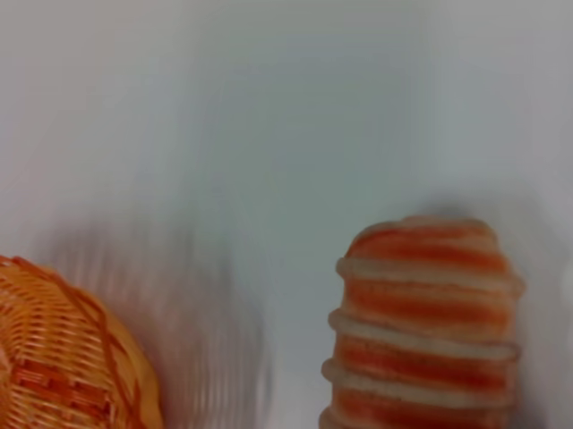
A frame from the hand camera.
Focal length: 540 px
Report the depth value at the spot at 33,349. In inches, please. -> about 12.1 in
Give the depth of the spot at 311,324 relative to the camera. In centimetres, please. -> about 24.5 cm
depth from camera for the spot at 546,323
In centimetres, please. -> about 19.7 cm
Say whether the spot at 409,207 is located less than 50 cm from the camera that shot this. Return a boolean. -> true
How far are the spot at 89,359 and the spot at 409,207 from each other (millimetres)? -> about 187 mm
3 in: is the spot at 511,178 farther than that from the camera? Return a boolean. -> true
